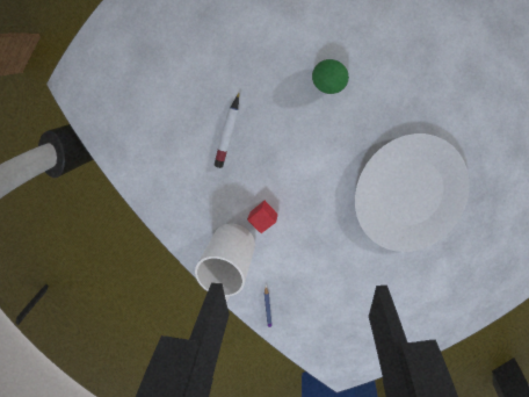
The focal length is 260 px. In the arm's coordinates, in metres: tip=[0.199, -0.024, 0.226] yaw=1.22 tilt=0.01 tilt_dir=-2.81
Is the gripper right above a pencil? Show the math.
Pencil: pixel (267, 307)
Where the gripper would land: (301, 172)
Error right in the image ≈ -0.059 m
Error up in the image ≈ -0.244 m
Image right, in the arm's axes = (cos(yaw), sin(yaw)) = (cos(1.22), sin(1.22)) = (0.344, 0.939)
Image up, in the arm's axes = (-sin(yaw), cos(yaw)) = (-0.939, 0.344)
Move = error right · image right + error up · image up = -0.059 · (0.344, 0.939) + (-0.244) · (-0.939, 0.344) = (0.209, -0.139) m
New position = tip + move = (0.199, -0.024) + (0.209, -0.139) = (0.408, -0.163) m
Distance to move = √(0.209² + (-0.139)²) = 0.251 m
Lined up (within 0.02 m)? 0.251 ≥ 0.02, so no
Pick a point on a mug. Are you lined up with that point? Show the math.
Mug: pixel (229, 248)
Where the gripper would land: (301, 172)
Error right in the image ≈ -0.092 m
Error up in the image ≈ -0.081 m
Image right, in the arm's axes = (cos(yaw), sin(yaw)) = (cos(1.22), sin(1.22)) = (0.344, 0.939)
Image up, in the arm's axes = (-sin(yaw), cos(yaw)) = (-0.939, 0.344)
Move = error right · image right + error up · image up = -0.092 · (0.344, 0.939) + (-0.081) · (-0.939, 0.344) = (0.044, -0.114) m
New position = tip + move = (0.199, -0.024) + (0.044, -0.114) = (0.243, -0.138) m
Distance to move = √(0.044² + (-0.114)²) = 0.122 m
Lined up (within 0.02 m)? 0.122 ≥ 0.02, so no
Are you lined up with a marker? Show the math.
Marker: pixel (226, 134)
Where the gripper would land: (301, 172)
Error right in the image ≈ -0.095 m
Error up in the image ≈ 0.056 m
Image right, in the arm's axes = (cos(yaw), sin(yaw)) = (cos(1.22), sin(1.22)) = (0.344, 0.939)
Image up, in the arm's axes = (-sin(yaw), cos(yaw)) = (-0.939, 0.344)
Move = error right · image right + error up · image up = -0.095 · (0.344, 0.939) + 0.056 · (-0.939, 0.344) = (-0.085, -0.070) m
New position = tip + move = (0.199, -0.024) + (-0.085, -0.070) = (0.114, -0.094) m
Distance to move = √((-0.085)² + (-0.070)²) = 0.110 m
Lined up (within 0.02 m)? 0.110 ≥ 0.02, so no
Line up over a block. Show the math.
Block: pixel (262, 217)
Where the gripper would land: (301, 172)
Error right in the image ≈ -0.052 m
Error up in the image ≈ -0.054 m
Image right, in the arm's axes = (cos(yaw), sin(yaw)) = (cos(1.22), sin(1.22)) = (0.344, 0.939)
Image up, in the arm's axes = (-sin(yaw), cos(yaw)) = (-0.939, 0.344)
Move = error right · image right + error up · image up = -0.052 · (0.344, 0.939) + (-0.054) · (-0.939, 0.344) = (0.033, -0.067) m
New position = tip + move = (0.199, -0.024) + (0.033, -0.067) = (0.232, -0.091) m
Distance to move = √(0.033² + (-0.067)²) = 0.075 m
Lined up already (within 0.02 m)? 0.075 ≥ 0.02, so no
